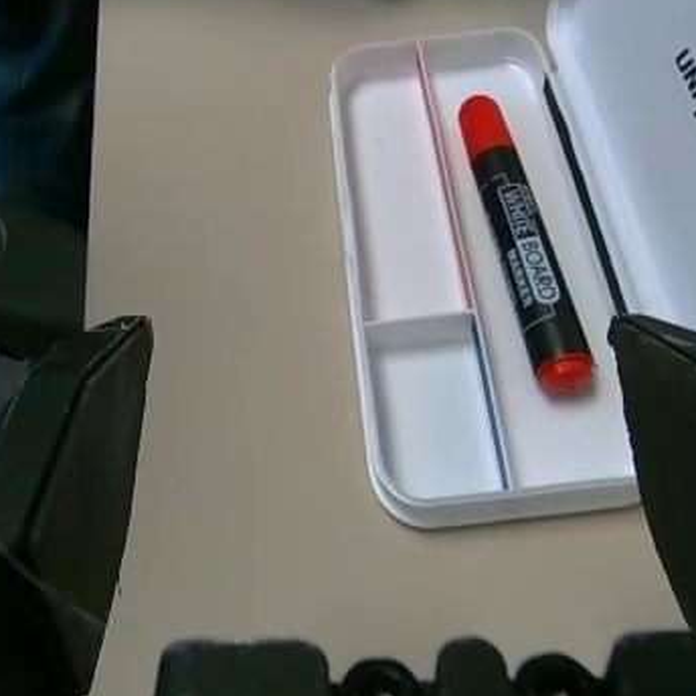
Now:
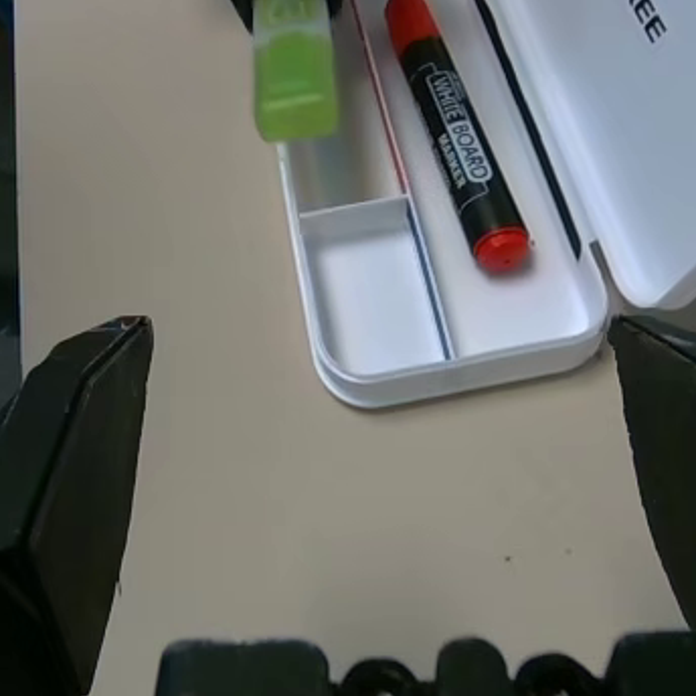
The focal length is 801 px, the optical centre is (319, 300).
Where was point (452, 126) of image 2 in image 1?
[521, 242]
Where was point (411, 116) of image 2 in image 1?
[481, 227]
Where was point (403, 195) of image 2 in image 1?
[469, 309]
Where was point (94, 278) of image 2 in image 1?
[157, 369]
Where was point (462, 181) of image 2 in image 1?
[529, 300]
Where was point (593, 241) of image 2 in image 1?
hidden
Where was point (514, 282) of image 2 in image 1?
[577, 409]
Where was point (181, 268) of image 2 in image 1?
[243, 365]
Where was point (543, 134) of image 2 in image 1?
[613, 257]
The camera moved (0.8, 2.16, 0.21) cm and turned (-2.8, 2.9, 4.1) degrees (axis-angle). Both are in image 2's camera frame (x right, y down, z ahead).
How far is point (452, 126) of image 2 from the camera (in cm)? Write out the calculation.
Match in image 1: (521, 242)
Lens distortion: small
Without the rotation = (521, 242) rotated by (2.8, -2.9, -4.1) degrees = (473, 191)
Shift in y = 191 - 126 = 65 px
Pixels from centre = 191 - 300 = -109 px
Depth = (focal length * move down - pixels from centre * move ahead) / shift = (801 * 2.16 - (-109) * 0.21) / 65 = (1730.16 - (-22.89)) / 65 = 1753.05 / 65 = 27.0 cm
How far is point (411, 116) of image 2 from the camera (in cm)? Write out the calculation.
Match in image 1: (481, 227)
Lens distortion: small
Without the rotation = (481, 227) rotated by (2.8, -2.9, -4.1) degrees = (433, 178)
Shift in y = 178 - 116 = 62 px
Pixels from centre = 178 - 300 = -122 px
Depth = (focal length * move down - pixels from centre * move ahead) / shift = (801 * 2.16 - (-122) * 0.21) / 62 = (1730.16 - (-25.62)) / 62 = 1755.78 / 62 = 28.3 cm
